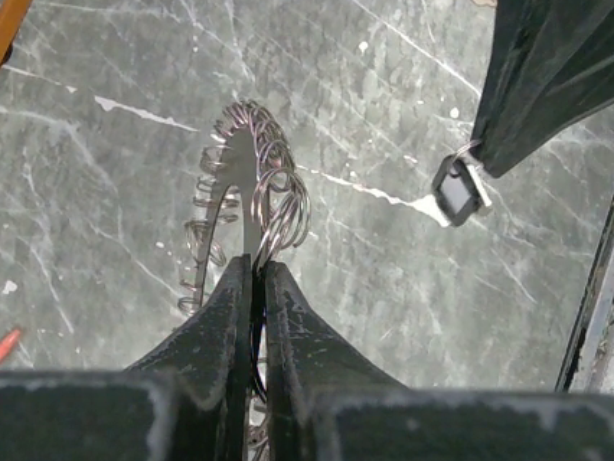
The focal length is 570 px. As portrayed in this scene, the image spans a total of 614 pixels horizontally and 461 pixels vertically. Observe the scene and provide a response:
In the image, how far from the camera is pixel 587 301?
44.1cm

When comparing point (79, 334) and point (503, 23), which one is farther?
point (79, 334)

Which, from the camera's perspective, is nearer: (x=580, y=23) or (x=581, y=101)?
(x=580, y=23)

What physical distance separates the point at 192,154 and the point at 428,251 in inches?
8.21

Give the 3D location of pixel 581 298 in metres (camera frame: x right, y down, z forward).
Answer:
(0.206, 0.051, 0.442)

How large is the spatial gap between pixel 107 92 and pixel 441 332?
1.129 feet

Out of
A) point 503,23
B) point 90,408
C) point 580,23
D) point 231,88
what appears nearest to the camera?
point 90,408

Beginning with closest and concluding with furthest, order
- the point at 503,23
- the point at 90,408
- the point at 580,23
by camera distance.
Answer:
1. the point at 90,408
2. the point at 580,23
3. the point at 503,23

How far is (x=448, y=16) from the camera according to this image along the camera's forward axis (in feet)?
1.556

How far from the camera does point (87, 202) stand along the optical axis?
47.0cm

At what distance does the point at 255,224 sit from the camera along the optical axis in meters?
0.151

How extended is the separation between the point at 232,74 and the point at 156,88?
6.8 centimetres

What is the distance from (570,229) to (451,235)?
89 millimetres

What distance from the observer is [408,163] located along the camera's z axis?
0.460 meters

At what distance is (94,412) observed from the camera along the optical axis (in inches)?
1.39

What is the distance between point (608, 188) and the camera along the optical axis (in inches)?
17.75

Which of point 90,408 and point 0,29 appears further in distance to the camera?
point 0,29

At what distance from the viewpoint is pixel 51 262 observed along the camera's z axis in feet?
1.525

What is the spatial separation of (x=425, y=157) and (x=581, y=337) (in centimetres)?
17.8

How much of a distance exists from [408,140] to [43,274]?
0.324 m

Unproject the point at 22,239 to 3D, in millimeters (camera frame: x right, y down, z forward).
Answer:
(-245, 8, 469)

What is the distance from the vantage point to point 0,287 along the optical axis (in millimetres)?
464

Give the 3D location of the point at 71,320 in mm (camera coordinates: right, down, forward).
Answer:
(-195, 75, 458)
